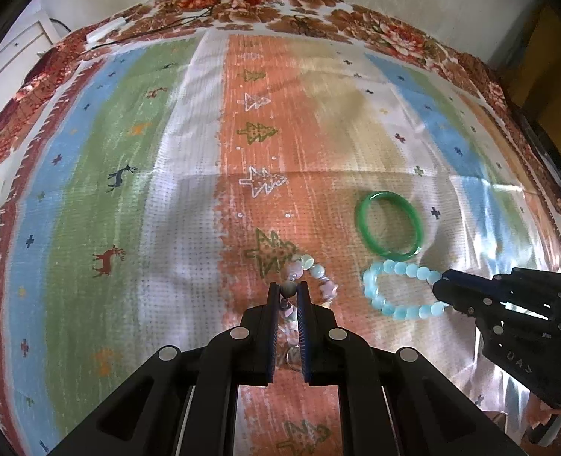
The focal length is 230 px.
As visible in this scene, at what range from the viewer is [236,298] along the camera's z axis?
0.159m

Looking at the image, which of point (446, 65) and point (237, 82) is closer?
point (237, 82)

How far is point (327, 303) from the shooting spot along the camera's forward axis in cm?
16.6

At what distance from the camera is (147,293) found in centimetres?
14.7

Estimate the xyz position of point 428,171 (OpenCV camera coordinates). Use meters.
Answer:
(0.191, -0.074, 0.250)

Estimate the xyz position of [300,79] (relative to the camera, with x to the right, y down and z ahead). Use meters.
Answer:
(0.028, -0.229, 0.302)

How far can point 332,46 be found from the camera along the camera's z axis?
0.405 metres

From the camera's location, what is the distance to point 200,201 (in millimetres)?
189

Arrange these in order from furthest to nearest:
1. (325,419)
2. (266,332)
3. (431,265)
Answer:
(431,265)
(325,419)
(266,332)

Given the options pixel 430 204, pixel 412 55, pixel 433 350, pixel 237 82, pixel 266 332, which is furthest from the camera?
pixel 412 55

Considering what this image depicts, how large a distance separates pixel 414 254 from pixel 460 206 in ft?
0.415

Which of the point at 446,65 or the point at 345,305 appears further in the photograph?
the point at 446,65

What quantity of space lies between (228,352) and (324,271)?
0.121 metres

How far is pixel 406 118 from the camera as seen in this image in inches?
11.85

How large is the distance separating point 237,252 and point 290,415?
131mm

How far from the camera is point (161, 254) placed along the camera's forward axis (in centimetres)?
16.3

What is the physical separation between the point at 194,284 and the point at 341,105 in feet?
0.934

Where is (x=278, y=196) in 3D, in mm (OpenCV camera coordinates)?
(-2, -28, 203)

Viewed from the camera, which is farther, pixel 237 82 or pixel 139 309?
pixel 237 82

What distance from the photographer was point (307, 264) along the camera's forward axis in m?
0.175

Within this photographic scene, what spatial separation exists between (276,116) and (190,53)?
25.8 centimetres

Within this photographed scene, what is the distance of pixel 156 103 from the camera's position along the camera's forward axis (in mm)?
242

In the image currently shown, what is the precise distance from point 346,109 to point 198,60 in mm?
263
